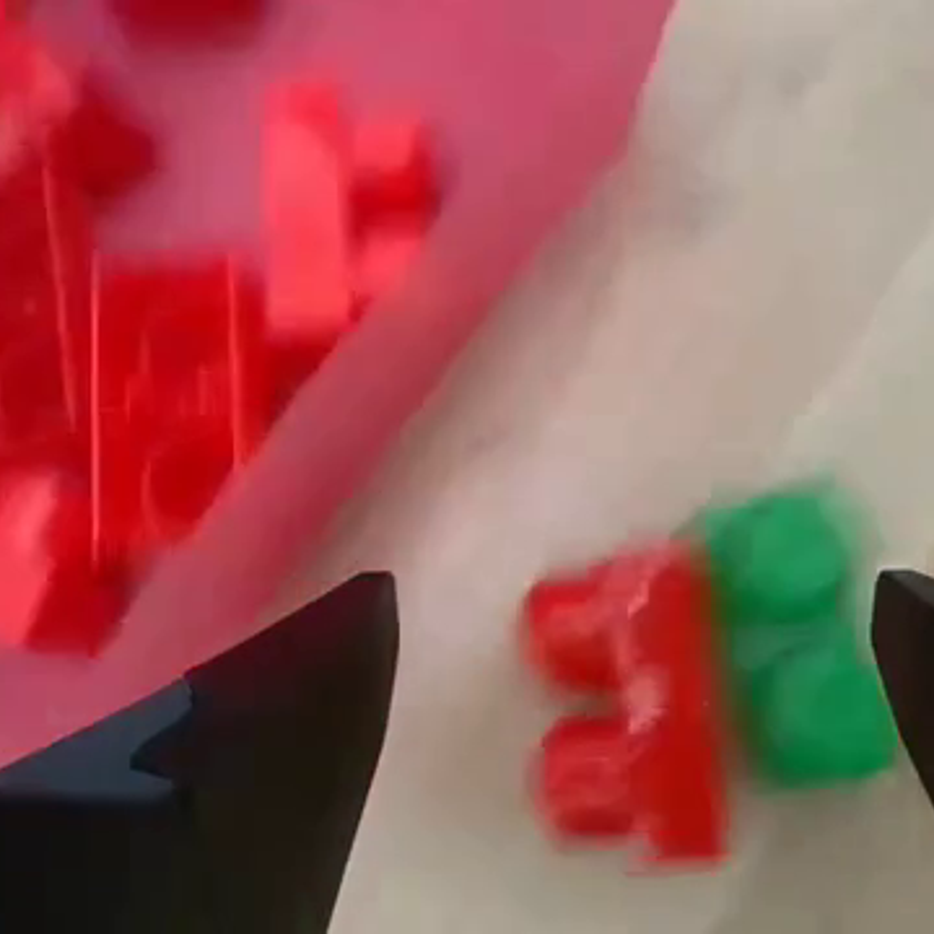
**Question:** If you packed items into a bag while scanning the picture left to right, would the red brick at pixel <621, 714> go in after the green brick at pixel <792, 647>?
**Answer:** no

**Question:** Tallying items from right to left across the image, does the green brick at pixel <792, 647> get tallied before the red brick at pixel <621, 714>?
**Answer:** yes

